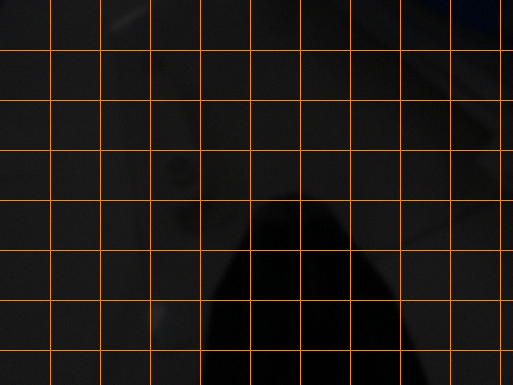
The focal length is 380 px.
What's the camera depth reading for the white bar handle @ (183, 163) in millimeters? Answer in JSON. {"value_mm": 162}
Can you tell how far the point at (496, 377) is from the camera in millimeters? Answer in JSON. {"value_mm": 114}
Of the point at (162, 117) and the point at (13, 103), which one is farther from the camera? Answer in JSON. {"value": "point at (13, 103)"}
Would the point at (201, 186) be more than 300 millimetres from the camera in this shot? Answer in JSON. {"value": false}
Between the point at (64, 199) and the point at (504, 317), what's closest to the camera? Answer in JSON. {"value": "point at (504, 317)"}
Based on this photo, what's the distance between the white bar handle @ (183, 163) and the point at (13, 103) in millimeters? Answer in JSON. {"value_mm": 232}
